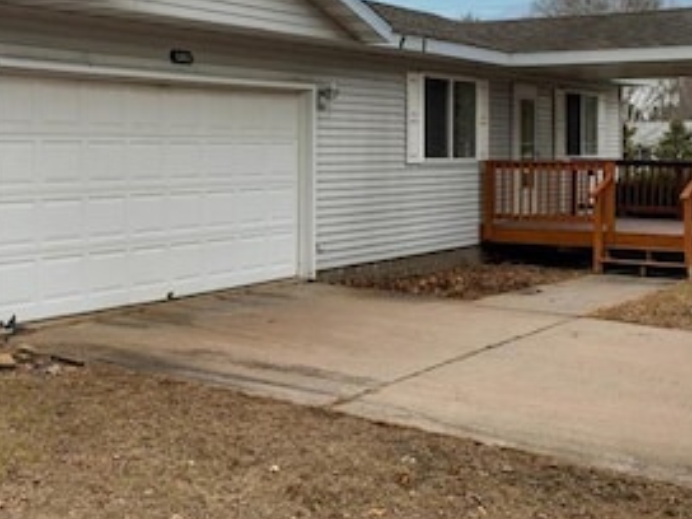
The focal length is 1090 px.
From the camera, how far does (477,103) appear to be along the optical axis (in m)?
15.3

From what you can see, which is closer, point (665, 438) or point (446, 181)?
point (665, 438)

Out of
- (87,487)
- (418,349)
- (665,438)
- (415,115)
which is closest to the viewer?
(87,487)

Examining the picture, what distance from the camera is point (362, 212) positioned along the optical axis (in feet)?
42.1

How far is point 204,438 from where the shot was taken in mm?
5749

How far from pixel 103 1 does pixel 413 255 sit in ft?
22.4

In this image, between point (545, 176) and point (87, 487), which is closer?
point (87, 487)

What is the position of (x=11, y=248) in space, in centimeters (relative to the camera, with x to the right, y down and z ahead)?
(-256, -8, 813)

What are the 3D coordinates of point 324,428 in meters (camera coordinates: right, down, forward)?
(-0.13, 0.90, 6.02)

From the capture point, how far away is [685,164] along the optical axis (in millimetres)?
15701

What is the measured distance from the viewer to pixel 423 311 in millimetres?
10271

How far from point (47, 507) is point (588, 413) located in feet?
10.9

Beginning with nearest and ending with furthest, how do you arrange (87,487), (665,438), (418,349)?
(87,487) < (665,438) < (418,349)

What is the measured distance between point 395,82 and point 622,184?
20.1 ft

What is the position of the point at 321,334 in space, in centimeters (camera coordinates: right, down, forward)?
(-21, 59, 883)

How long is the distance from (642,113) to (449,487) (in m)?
40.1

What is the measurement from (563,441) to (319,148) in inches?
254

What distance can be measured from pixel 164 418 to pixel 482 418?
5.86 feet

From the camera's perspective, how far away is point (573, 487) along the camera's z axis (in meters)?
5.29

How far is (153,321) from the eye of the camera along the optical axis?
352 inches

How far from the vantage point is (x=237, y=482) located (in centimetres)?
511

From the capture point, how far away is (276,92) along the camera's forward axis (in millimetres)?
11267

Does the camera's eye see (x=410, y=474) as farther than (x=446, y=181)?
No
